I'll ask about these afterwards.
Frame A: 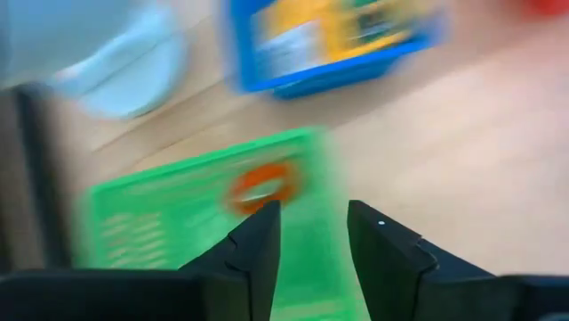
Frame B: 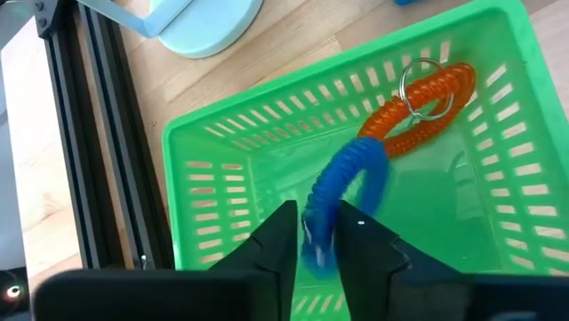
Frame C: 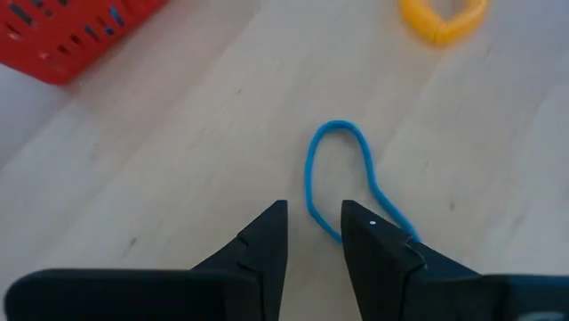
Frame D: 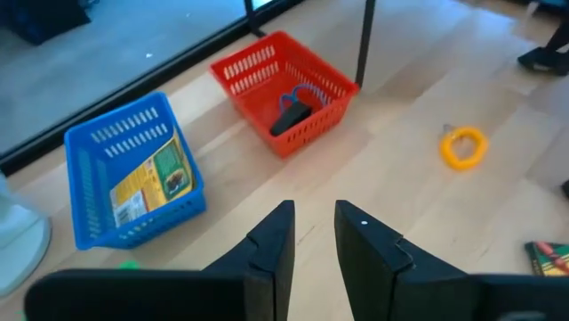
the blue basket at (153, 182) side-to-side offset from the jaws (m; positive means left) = 0.147
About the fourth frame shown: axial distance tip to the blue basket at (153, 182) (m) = 0.170
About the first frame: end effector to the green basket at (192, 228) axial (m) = 0.093
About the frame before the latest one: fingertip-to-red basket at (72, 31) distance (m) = 0.129
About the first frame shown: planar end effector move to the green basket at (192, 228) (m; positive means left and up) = (0.083, -0.066)
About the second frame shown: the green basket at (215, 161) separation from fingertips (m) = 0.078
